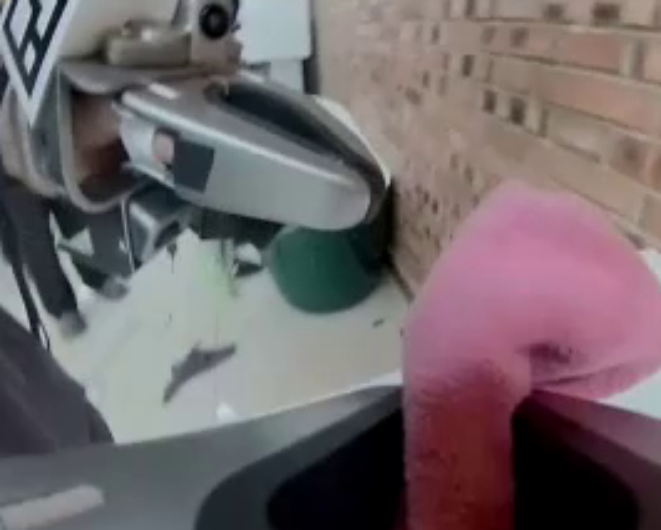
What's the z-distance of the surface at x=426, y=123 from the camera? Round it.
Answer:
97 cm.
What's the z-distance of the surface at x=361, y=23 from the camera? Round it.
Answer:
142 cm.
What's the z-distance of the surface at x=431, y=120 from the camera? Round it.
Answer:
93 cm.
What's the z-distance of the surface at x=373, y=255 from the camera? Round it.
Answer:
157 cm.
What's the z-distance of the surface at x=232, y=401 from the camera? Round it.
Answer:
140 cm.
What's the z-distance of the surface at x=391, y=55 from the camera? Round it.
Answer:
114 cm.
